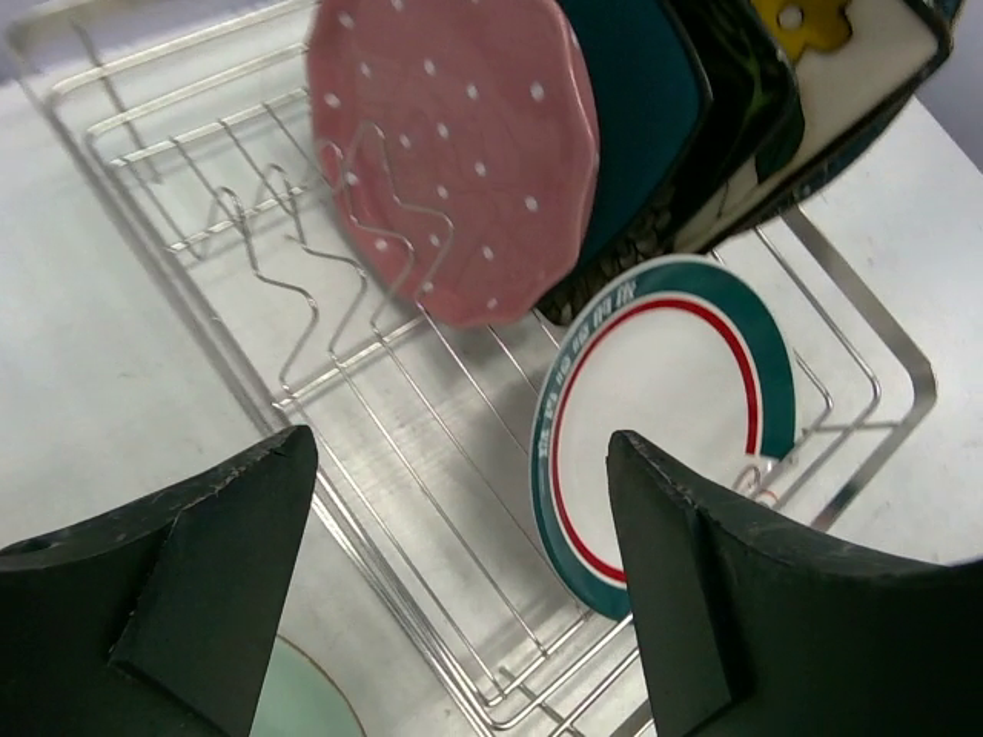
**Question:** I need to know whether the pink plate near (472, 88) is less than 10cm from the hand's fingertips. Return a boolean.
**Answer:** False

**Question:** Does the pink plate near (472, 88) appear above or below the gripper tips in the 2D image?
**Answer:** Above

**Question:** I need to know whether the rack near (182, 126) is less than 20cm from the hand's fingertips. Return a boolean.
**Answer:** False

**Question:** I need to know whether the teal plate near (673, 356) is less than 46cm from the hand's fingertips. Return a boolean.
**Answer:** True

